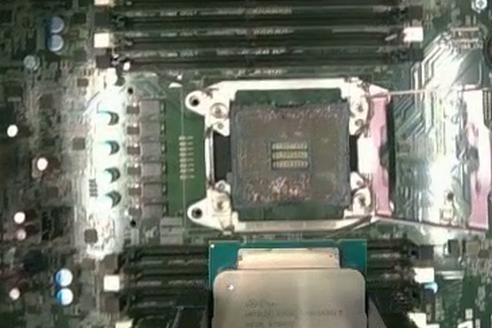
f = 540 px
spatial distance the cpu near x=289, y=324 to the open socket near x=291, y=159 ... 128 mm.
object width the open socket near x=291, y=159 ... 86 mm.
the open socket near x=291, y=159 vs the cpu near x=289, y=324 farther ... The open socket.
